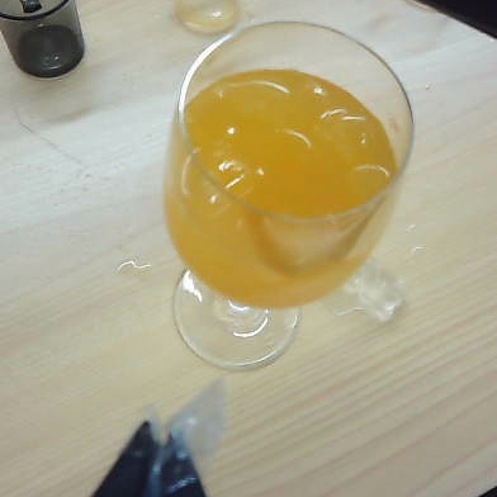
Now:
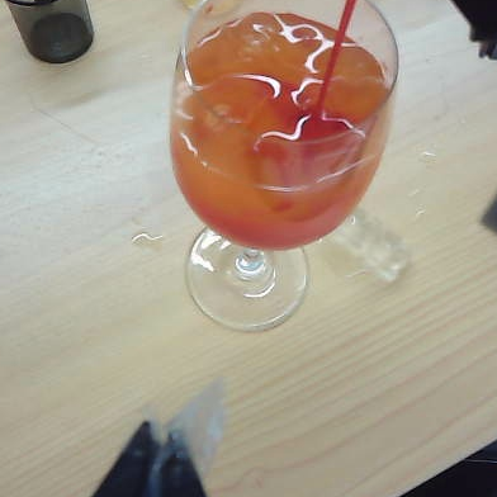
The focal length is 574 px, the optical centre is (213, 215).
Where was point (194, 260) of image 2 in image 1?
[182, 292]
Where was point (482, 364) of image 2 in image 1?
[475, 411]
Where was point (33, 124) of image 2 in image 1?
[18, 142]
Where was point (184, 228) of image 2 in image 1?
[173, 259]
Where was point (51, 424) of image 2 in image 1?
[26, 465]
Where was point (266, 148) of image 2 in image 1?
moved
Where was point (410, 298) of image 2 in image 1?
[404, 339]
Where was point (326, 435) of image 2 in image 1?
[314, 483]
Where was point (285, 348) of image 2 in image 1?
[274, 389]
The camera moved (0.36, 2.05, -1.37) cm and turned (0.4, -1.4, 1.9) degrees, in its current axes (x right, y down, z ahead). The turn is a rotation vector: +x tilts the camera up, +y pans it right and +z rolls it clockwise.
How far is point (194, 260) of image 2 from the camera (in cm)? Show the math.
Same point in image 1: (182, 292)
Lens distortion: small
Corrected for the turn = (182, 292) rotated by (-0.4, 1.4, -1.9) degrees = (199, 297)
Parallax in y = 297 - 260 = 37 px
Pixels from centre = 297 - 215 = 82 px
Depth = (focal length × move down - pixels from centre × move ahead) / parallax = (574 × 2.05 - 82 × (-1.37)) / 37 = (1176.7 - (-112.34)) / 37 = 1289.04 / 37 = 34.8 cm
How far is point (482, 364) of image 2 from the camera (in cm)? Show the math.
Same point in image 1: (475, 411)
Lens distortion: small
Corrected for the turn = (475, 411) rotated by (-0.4, 1.4, -1.9) degrees = (499, 409)
Parallax in y = 409 - 364 = 45 px
Pixels from centre = 409 - 215 = 194 px
Depth = (focal length × move down - pixels from centre × move ahead) / parallax = (574 × 2.05 - 194 × (-1.37)) / 45 = (1176.7 - (-265.78)) / 45 = 1442.48 / 45 = 32.1 cm
